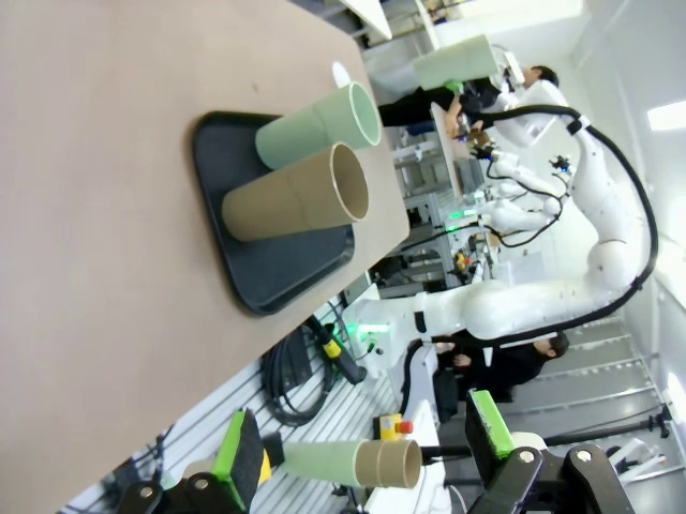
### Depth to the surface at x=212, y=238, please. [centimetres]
around 43 centimetres

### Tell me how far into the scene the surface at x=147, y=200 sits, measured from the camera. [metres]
around 0.35 metres

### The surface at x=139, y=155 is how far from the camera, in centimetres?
around 35 centimetres

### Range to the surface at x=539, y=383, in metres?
around 3.99 metres

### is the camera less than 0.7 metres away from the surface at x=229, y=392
yes

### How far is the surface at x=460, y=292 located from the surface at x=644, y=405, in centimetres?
around 361 centimetres

